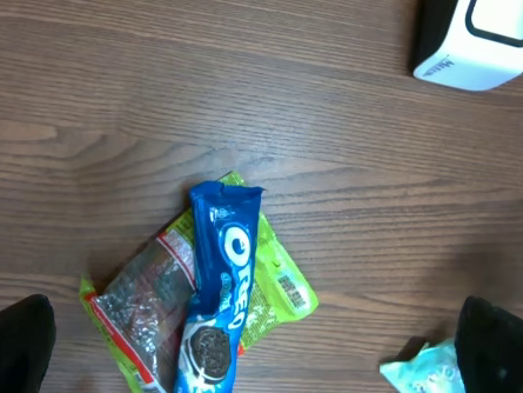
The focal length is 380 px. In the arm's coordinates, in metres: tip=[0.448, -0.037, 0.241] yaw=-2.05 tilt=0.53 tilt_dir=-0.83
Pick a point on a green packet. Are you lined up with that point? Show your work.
Green packet: pixel (136, 312)
Where the gripper would land: (196, 235)
Offset right in the picture ≈ -0.043 m
Offset up in the picture ≈ -0.061 m
Picture right, in the arm's axes = (cos(yaw), sin(yaw)) = (cos(-2.05), sin(-2.05)) = (-0.461, -0.887)
Picture up, in the arm's axes = (-sin(yaw), cos(yaw)) = (0.887, -0.461)
Move = offset right * picture right + offset up * picture up = -0.043 * (-0.461, -0.887) + (-0.061) * (0.887, -0.461) = (-0.034, 0.066) m
Target = tip + move = (0.448, -0.037) + (-0.034, 0.066) = (0.414, 0.029) m
Distance to move = sqrt((-0.034)^2 + 0.066^2) = 0.074 m
Lined up (within 0.02 m)? 0.074 >= 0.02, so no
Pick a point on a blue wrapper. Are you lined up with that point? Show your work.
Blue wrapper: pixel (226, 205)
Where the gripper would land: (196, 235)
Offset right in the picture ≈ 0.022 m
Offset up in the picture ≈ 0.023 m
Picture right, in the arm's axes = (cos(yaw), sin(yaw)) = (cos(-2.05), sin(-2.05)) = (-0.461, -0.887)
Picture up, in the arm's axes = (-sin(yaw), cos(yaw)) = (0.887, -0.461)
Move = offset right * picture right + offset up * picture up = 0.022 * (-0.461, -0.887) + 0.023 * (0.887, -0.461) = (0.010, -0.030) m
Target = tip + move = (0.448, -0.037) + (0.010, -0.030) = (0.458, -0.067) m
Distance to move = sqrt(0.010^2 + (-0.030)^2) = 0.032 m
Lined up (within 0.02 m)? 0.032 >= 0.02, so no
